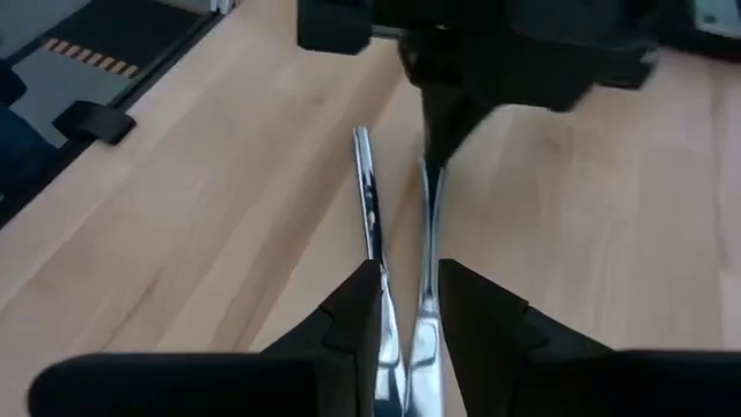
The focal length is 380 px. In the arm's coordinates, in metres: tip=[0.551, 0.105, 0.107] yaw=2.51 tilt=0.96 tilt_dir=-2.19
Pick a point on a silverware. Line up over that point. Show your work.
Silverware: at (389, 372)
Spot straight below the gripper: (395, 357)
Error right in the picture ≈ -0.003 m
Error up in the picture ≈ -0.007 m
Picture right, in the arm's axes = (cos(yaw), sin(yaw)) = (cos(2.51), sin(2.51)) = (-0.807, 0.590)
Picture up, in the arm's axes = (-sin(yaw), cos(yaw)) = (-0.590, -0.807)
Move = error right · picture right + error up · picture up = -0.003 · (-0.807, 0.590) + (-0.007) · (-0.590, -0.807) = (0.007, 0.004) m
Goal = tip + move = (0.551, 0.105) + (0.007, 0.004) = (0.558, 0.109) m
Length of the move = √(0.007² + 0.004²) = 0.008 m
Lined up to begin with (within 0.02 m)? 0.008 < 0.02, so yes
